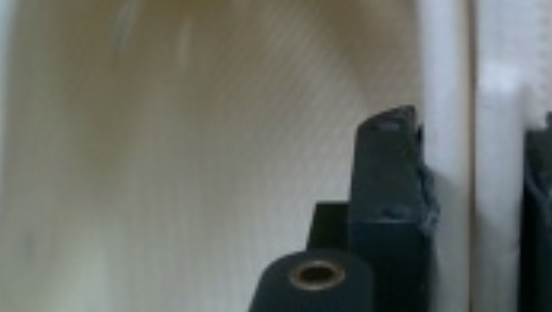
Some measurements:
Relative to the camera, the spot at (521, 294) sits at a depth of 84 mm.
The spot at (387, 208) appears at a camera distance of 76 mm.
Depth-wise, the spot at (244, 144) exceeds the spot at (4, 284) by 43 mm.
Comparing the spot at (454, 81) and the spot at (215, 27), the smaller distance from the camera belongs to the spot at (454, 81).
The photo places the spot at (464, 93) at a depth of 83 mm.
The actual distance between the spot at (215, 27) and the spot at (521, 294) is close to 125 mm.
Straight-line distance, the spot at (4, 284) to the spot at (244, 144): 64 mm.
The 3D distance between the spot at (454, 81) and the spot at (387, 208) comes to 19 mm.
